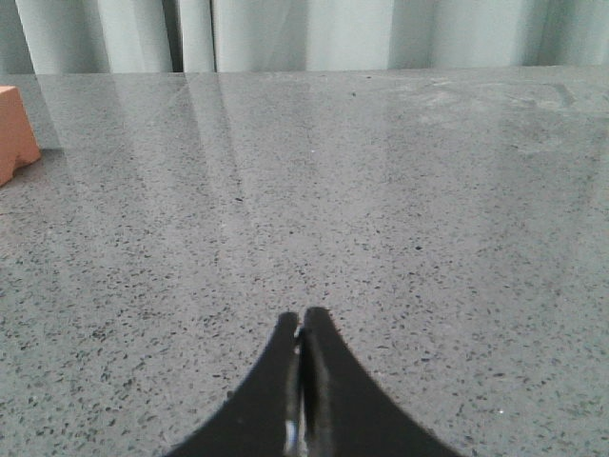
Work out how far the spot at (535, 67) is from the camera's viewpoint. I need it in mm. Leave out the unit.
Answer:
615
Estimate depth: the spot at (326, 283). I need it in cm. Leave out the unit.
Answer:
24.5
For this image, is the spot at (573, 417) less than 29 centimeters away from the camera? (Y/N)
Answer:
Y
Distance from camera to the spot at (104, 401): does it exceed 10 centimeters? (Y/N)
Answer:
Y
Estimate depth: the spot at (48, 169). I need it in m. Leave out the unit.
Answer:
0.381
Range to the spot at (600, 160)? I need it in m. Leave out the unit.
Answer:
0.364
